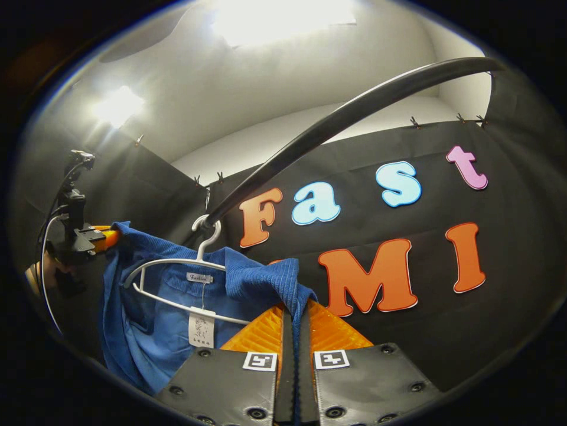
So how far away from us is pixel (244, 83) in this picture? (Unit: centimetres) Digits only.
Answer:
144.9
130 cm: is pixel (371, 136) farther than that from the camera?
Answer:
No
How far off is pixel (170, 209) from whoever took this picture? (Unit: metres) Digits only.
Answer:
1.032
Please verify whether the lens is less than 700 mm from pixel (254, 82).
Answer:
No
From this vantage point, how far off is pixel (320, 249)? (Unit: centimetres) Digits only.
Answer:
77.5
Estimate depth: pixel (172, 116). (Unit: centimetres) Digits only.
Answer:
165.5
